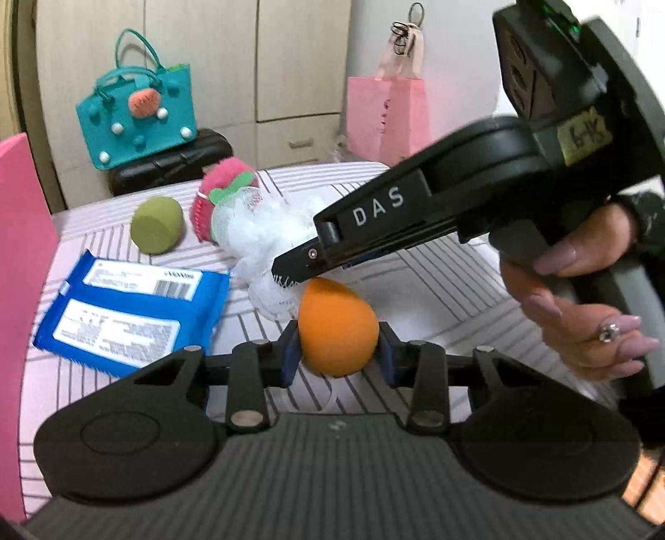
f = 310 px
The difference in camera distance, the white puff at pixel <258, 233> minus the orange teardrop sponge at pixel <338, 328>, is 43 millimetres.
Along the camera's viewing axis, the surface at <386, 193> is 96 millimetres out.
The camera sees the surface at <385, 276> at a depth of 216 millimetres.
